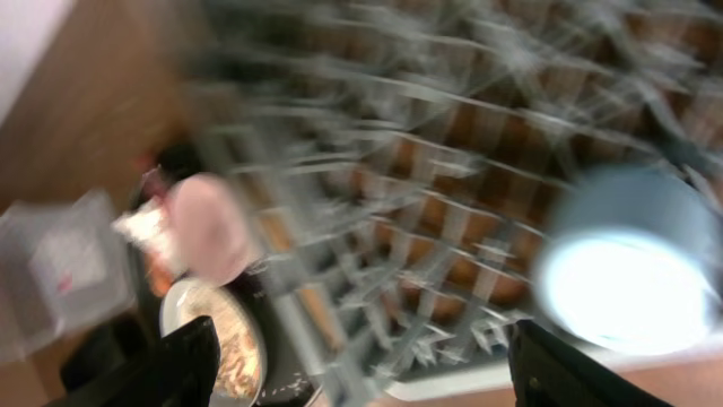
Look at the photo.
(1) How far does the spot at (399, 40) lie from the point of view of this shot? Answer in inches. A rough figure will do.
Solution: Around 12 in.
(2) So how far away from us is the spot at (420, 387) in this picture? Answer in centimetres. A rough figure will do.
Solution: Around 33 cm.
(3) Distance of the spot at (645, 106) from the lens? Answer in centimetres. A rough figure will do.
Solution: Around 23 cm.
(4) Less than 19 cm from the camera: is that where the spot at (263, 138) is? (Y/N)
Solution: N.
